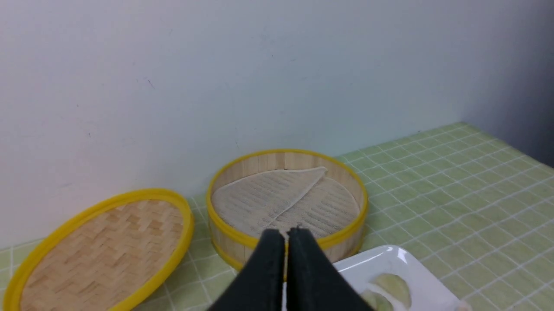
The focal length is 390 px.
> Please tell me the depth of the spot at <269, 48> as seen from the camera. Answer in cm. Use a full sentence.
From the lens, the spot at <269, 48> is about 64.8cm away.
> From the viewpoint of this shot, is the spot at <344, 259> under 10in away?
No
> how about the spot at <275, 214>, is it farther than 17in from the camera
Yes
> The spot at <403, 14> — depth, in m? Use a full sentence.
In this image, the depth of the spot at <403, 14> is roughly 0.739m.
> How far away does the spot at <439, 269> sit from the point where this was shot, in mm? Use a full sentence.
The distance from the camera to the spot at <439, 269> is 581mm.
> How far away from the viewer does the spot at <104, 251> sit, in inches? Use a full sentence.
Along the camera's viewing axis, the spot at <104, 251> is 23.0in out.
